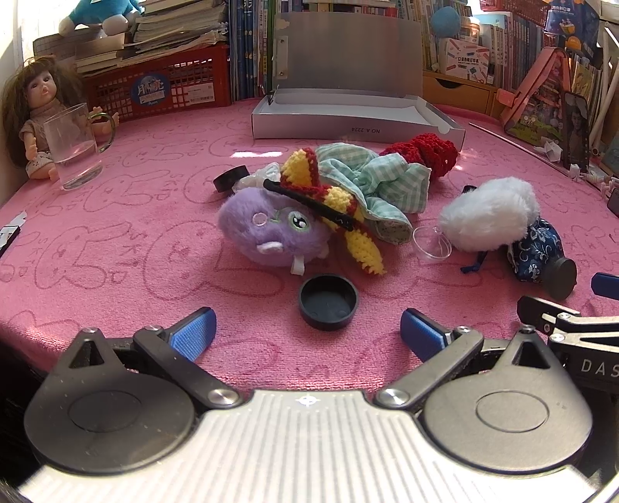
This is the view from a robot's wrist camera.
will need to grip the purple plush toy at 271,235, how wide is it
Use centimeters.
4.4 cm.
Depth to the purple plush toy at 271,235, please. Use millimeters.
164 mm.
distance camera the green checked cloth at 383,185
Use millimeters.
200 mm.
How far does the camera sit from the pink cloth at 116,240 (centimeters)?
20.7 cm.
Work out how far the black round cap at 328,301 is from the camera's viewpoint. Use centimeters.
16.4 cm.
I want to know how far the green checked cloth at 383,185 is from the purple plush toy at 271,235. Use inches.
3.6 in.
